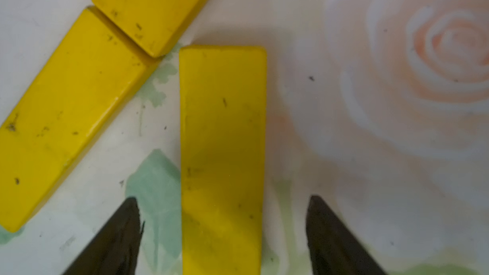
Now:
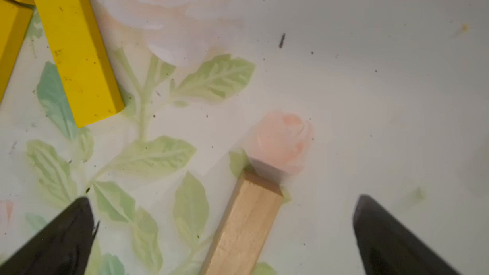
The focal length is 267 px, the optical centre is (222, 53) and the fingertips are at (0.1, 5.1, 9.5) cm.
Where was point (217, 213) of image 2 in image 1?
out of view
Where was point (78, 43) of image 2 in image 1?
[235, 174]
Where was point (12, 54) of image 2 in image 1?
[106, 122]
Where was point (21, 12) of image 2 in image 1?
[147, 72]
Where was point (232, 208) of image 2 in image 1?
out of view
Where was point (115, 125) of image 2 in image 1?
out of view
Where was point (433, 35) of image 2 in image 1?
out of view
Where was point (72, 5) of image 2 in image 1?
[248, 105]
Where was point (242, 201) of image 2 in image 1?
out of view
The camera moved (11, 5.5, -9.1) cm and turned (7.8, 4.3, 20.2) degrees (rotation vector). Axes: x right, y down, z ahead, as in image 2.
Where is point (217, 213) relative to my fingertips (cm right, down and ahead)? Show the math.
Same point in image 1: out of view, so can't triangulate
Depth by eye ≈ 19.8 cm
Right of the camera ≈ -0.3 cm
Down from the camera ≈ 11.1 cm
Offset = (right, down, depth) - fingertips = (-0.3, 11.1, 19.8) - (0.1, 5.1, 9.5) = (-0.4, 6.0, 10.3) cm
Between the fingers? no
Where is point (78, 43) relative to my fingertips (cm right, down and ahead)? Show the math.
Same point in image 1: (235, 174)
Lens distortion: small
With the camera's turn undone = (235, 174) rotated by (-7.8, -4.3, -20.2) degrees = (266, 210)
Shift in x = 266 - 78 = 188 px
Pixels from centre = 266 - 222 = 44 px
Depth = (focal length · move right - pixels from centre · move ahead) / shift = (267 · 11 - 44 · (-9.1)) / 188 = (2937 - (-400.4)) / 188 = 3337.4 / 188 = 17.8 cm
Right of the camera = (x - centre x) · depth / focal length = (78 - 222) · 17.8 / 267 = -9.6 cm
Down from the camera = (y - centre y) · depth / focal length = (43 - 53) · 17.8 / 267 = -0.7 cm
Offset = (right, down, depth) - fingertips = (-9.6, -0.7, 17.8) - (0.1, 5.1, 9.5) = (-9.7, -5.8, 8.3) cm
Between the fingers? no
